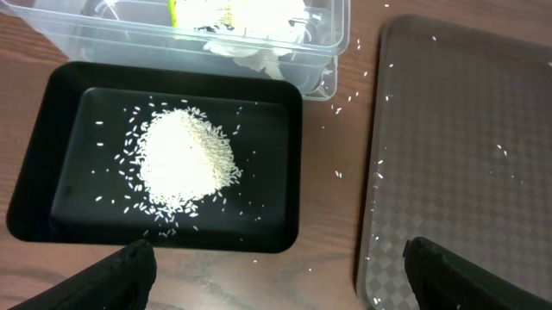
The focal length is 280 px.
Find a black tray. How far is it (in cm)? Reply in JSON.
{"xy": [97, 91], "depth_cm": 32.9}
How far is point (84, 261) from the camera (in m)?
0.284
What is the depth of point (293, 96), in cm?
32.3
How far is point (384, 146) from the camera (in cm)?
34.8
